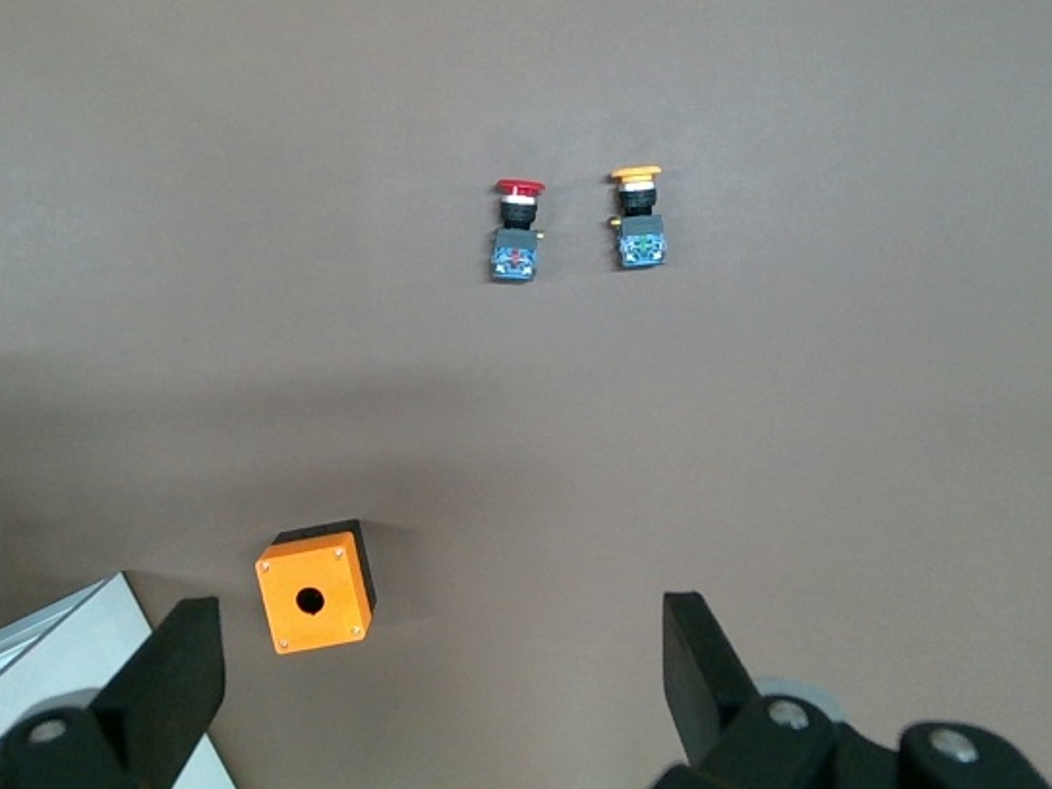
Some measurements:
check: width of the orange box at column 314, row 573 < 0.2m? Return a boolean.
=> true
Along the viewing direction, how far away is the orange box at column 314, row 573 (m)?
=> 0.572
